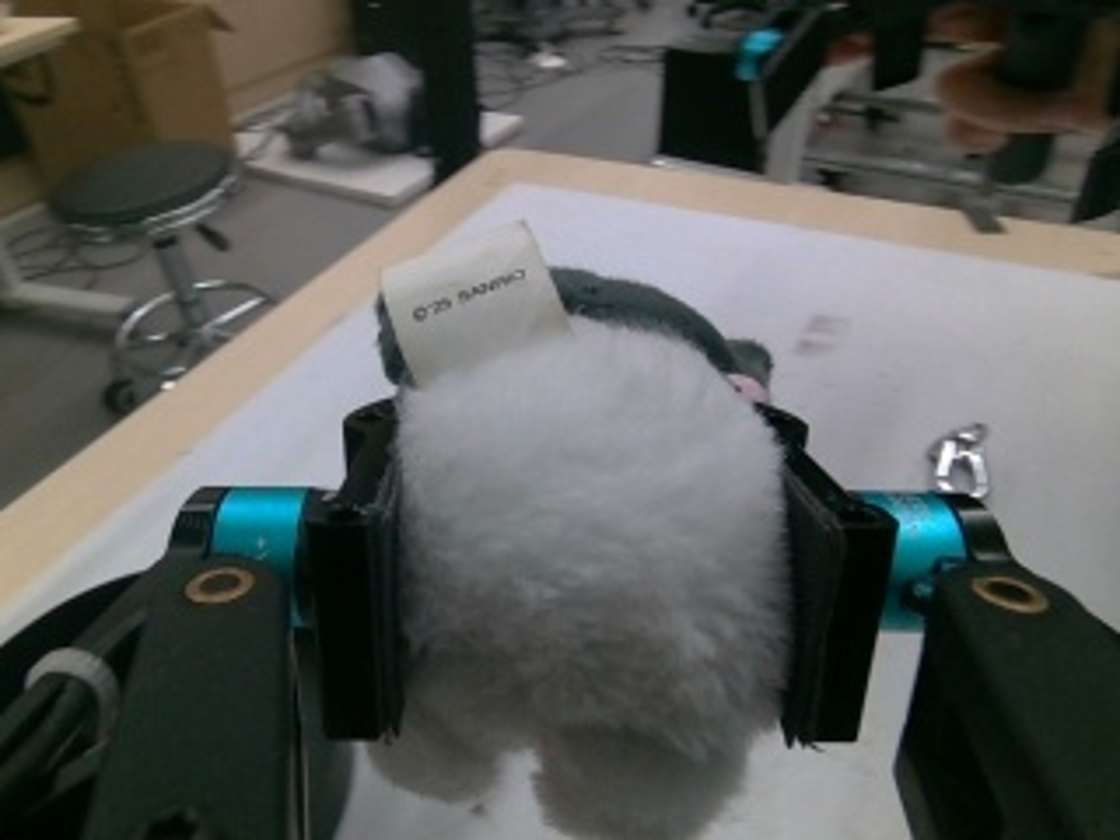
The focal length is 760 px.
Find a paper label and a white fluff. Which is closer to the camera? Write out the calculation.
Paper label: at (470, 295), depth ~ 9.9 cm
White fluff: at (593, 572), depth ~ 7.6 cm
Comparison: 7.6 < 9.9
Closer to the camera: white fluff
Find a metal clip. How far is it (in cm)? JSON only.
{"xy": [960, 463], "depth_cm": 38.3}
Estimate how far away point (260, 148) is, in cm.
254.9
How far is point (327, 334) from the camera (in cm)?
54.3
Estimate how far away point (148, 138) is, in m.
2.010
